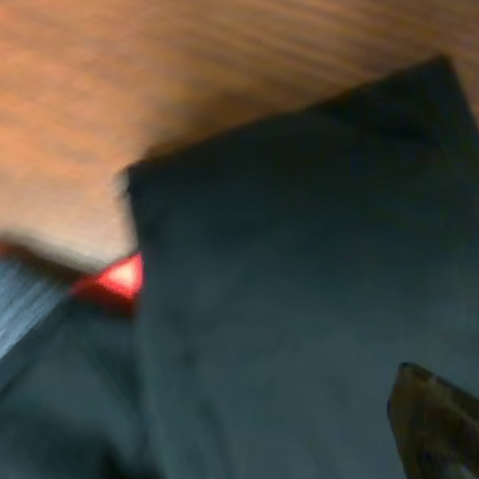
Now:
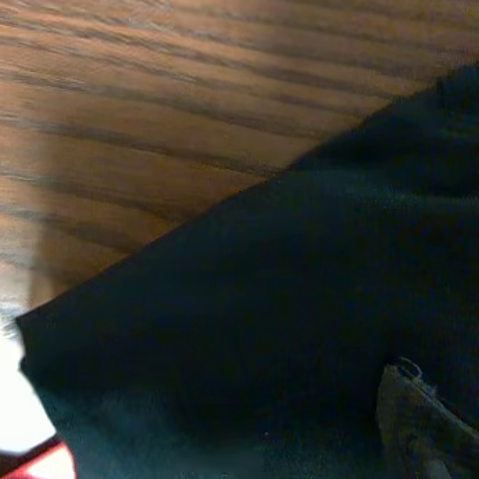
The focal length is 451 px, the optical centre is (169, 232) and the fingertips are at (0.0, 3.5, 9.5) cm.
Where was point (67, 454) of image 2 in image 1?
[139, 260]
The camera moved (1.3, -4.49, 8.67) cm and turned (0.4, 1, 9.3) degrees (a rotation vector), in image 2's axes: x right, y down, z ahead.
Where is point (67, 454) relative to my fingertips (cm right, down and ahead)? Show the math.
In image 1: (139, 260)
Lens distortion: small
Corrected for the turn = (139, 260) rotated by (-0.4, -1, -9.3) degrees = (136, 268)
Disparity in y = 268 − 454 = -186 px
Pixels from centre = 268 − 232 = 36 px
Depth = (focal length × move down − pixels from centre × move ahead) ÷ disparity = (451 × (-4.49) − 36 × 8.67) ÷ (-186) = (-2024.99 − 312.12) ÷ (-186) = -2337.11 ÷ (-186) = 12.6 cm
Right of the camera = (x − centre x) × depth ÷ focal length = (67 − 169) × 12.6 ÷ 451 = -2.8 cm
Down from the camera = (y − centre y) × depth ÷ focal length = (454 − 232) × 12.6 ÷ 451 = 6.2 cm
Offset = (right, down, depth) − fingertips = (-2.8, 6.2, 12.6) − (0.0, 3.5, 9.5) = (-2.8, 2.7, 3.1) cm
Between the fingers? no
